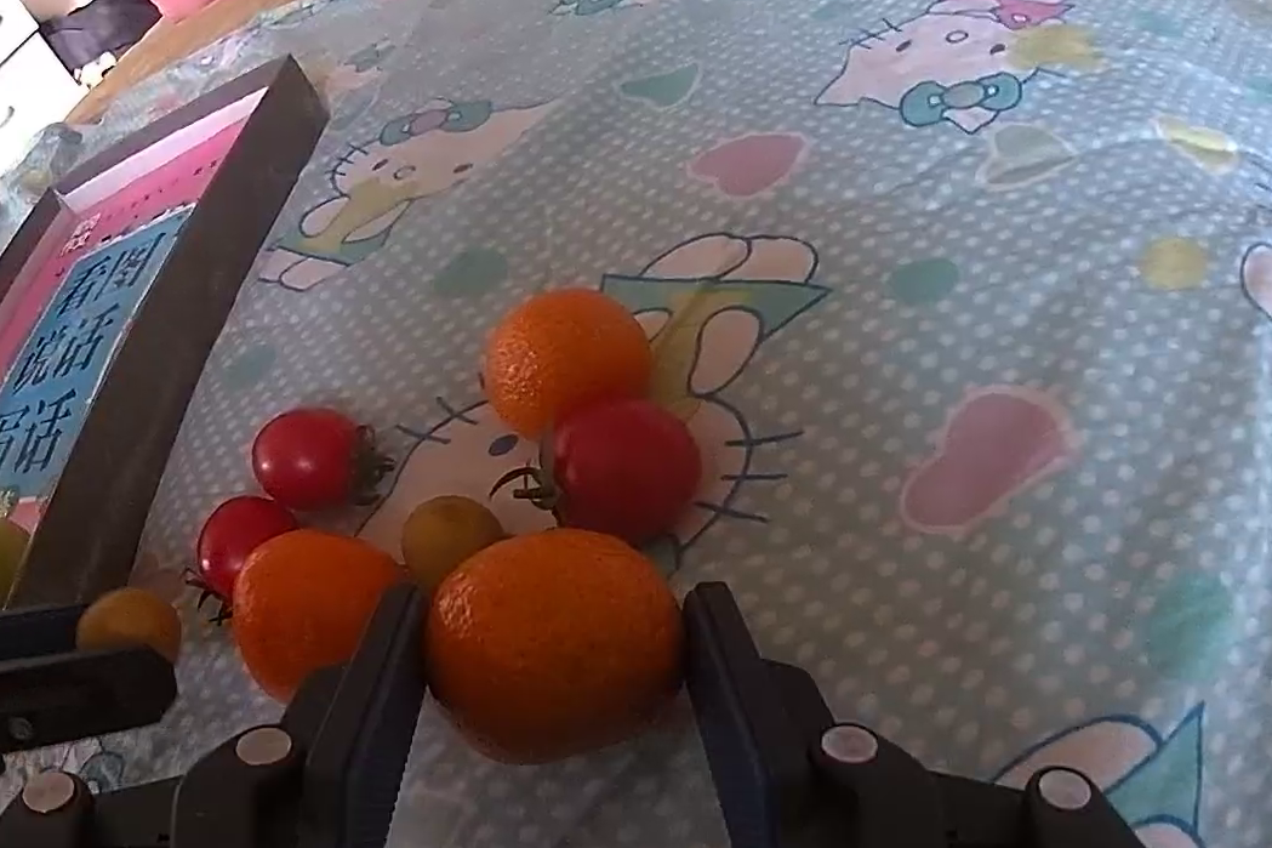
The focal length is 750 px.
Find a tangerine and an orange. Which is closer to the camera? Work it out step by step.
Tangerine: pixel (308, 588), depth ≈ 14.5 cm
Orange: pixel (557, 632), depth ≈ 10.2 cm
Comparison: 10.2 < 14.5
Answer: orange
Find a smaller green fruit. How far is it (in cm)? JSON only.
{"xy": [449, 528], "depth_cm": 16.1}
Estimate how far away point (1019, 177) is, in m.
0.165
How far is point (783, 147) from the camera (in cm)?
20.7
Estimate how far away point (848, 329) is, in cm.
16.2
